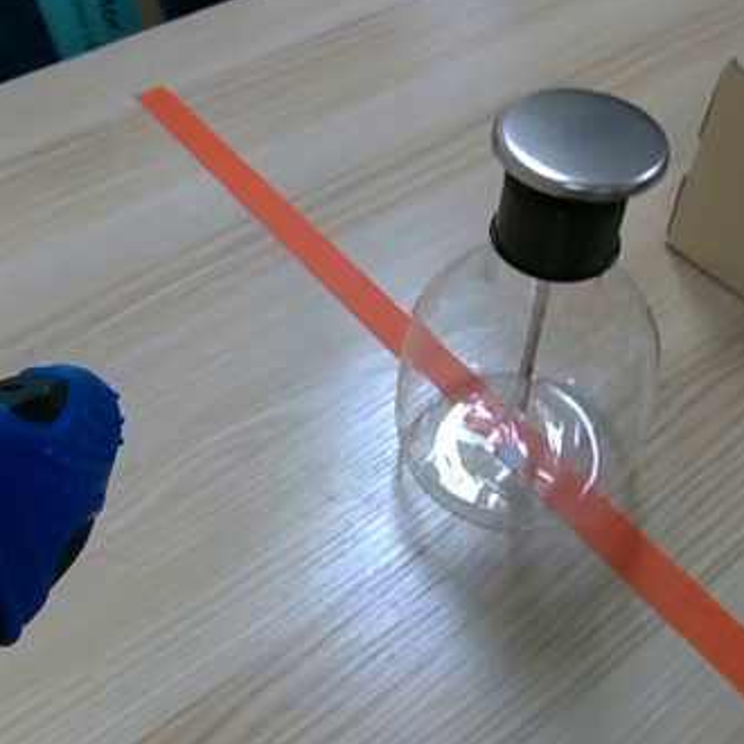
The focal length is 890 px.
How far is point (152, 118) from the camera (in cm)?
50.5
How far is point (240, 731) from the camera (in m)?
0.29
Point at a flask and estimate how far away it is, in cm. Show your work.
Position in the image: (533, 343)
Edge pixels: (424, 292), (654, 325)
Apparent size = √((654 − 424)² + (325 − 292)²) = 232 px
Real size ≈ 7.9 cm
Depth = focal length × real size / apparent size = 890 × 7.9 / 232 = 30.3 cm
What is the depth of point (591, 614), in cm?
31.9
